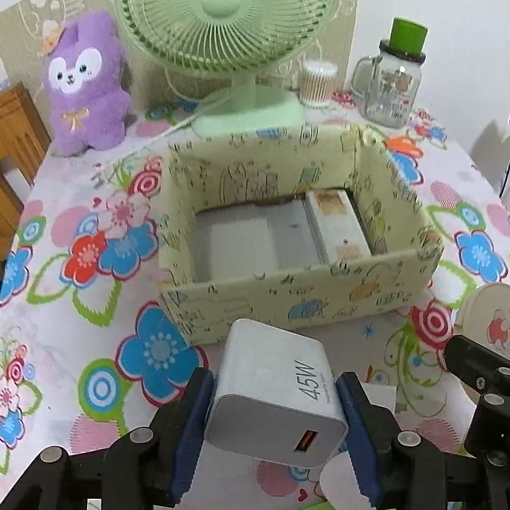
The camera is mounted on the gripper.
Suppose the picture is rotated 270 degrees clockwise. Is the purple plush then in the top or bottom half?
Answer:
Bottom.
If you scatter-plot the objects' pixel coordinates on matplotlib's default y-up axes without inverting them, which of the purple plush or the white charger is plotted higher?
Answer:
The white charger.
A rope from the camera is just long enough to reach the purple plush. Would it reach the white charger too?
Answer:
Yes.
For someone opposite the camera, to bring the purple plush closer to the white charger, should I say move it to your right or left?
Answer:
Left.
